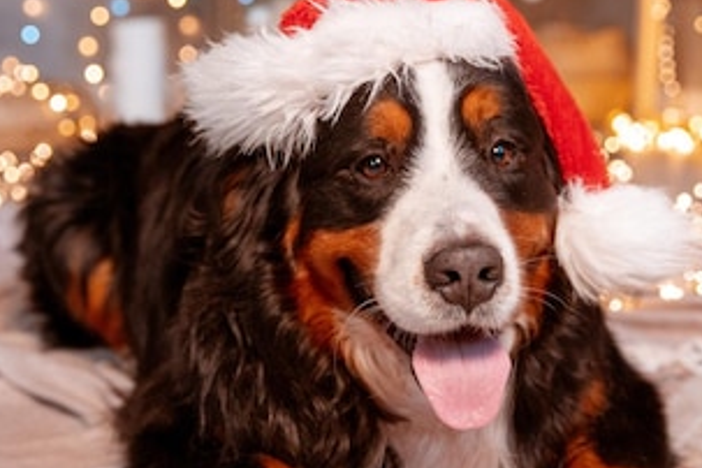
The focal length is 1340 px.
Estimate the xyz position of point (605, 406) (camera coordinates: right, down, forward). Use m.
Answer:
(0.36, 0.24, 1.89)

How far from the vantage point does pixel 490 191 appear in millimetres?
1697

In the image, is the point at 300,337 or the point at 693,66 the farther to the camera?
the point at 693,66

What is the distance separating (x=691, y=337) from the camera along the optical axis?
2.81 meters

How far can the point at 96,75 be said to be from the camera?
7.11m

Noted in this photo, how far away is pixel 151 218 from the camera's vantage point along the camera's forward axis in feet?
7.75

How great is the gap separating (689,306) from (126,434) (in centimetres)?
139

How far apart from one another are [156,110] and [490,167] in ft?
14.9

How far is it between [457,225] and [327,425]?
1.21 feet

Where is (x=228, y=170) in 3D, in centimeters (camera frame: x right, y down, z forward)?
(-17, -9, 184)

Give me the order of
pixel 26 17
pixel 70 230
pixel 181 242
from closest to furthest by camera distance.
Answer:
pixel 181 242, pixel 70 230, pixel 26 17

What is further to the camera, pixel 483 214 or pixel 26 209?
pixel 26 209

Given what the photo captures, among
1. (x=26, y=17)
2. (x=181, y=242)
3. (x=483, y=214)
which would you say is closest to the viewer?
(x=483, y=214)

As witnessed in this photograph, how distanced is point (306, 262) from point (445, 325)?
9.2 inches

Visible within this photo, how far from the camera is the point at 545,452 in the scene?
6.09 ft

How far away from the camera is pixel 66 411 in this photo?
8.09 ft

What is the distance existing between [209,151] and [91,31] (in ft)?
17.9

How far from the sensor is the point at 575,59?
18.6 ft

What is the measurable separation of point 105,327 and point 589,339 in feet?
3.90

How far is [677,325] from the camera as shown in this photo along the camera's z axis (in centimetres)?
287

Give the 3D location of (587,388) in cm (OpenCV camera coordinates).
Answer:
(33, 21, 187)

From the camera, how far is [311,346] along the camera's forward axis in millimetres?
1774

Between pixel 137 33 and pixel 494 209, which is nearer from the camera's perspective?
pixel 494 209
